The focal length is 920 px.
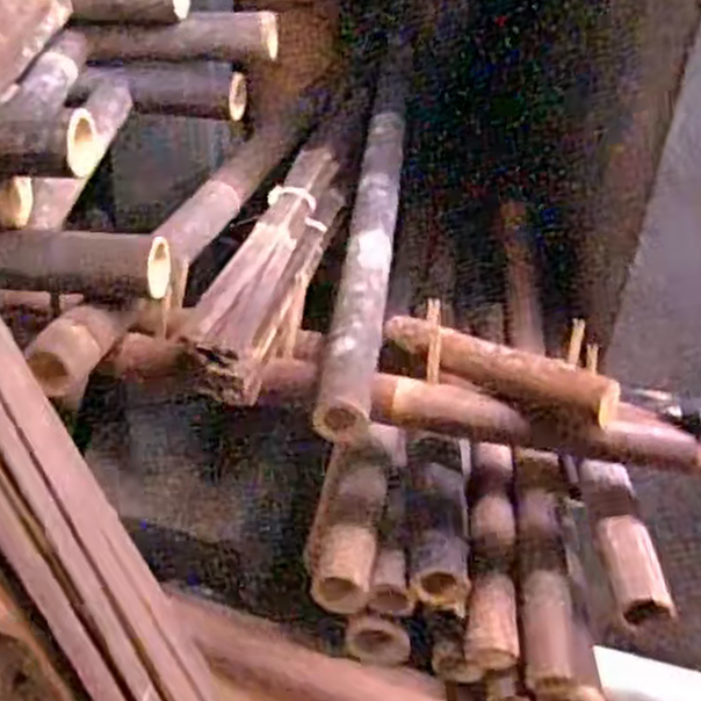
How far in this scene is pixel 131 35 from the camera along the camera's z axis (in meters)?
1.38

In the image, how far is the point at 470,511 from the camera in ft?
4.35

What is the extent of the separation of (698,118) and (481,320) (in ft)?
1.68

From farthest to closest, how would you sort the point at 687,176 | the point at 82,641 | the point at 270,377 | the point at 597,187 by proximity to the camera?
the point at 597,187 > the point at 687,176 > the point at 270,377 > the point at 82,641

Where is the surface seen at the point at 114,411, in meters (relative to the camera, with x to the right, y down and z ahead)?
(-0.350, 0.089, 1.334)

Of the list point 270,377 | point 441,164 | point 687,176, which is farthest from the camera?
point 441,164

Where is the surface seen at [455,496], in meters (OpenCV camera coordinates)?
(0.145, 0.203, 1.338)

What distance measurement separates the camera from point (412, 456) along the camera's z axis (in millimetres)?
1391

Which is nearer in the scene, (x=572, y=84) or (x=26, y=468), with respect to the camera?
(x=26, y=468)

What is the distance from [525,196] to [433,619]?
70.1 centimetres

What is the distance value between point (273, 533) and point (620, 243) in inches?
26.05

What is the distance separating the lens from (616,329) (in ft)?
4.51

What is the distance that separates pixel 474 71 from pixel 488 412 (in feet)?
2.37

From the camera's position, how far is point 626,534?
43.75 inches

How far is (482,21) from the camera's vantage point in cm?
159.8

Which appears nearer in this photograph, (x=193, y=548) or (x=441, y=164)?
(x=193, y=548)

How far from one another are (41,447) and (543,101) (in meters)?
1.25

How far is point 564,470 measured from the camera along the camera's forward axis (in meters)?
1.35

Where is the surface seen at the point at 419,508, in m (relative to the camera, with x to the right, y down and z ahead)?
(0.093, 0.220, 1.325)

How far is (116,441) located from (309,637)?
405mm

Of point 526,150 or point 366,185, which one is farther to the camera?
point 526,150

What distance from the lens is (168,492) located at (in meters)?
1.36

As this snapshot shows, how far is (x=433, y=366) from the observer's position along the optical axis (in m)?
1.16
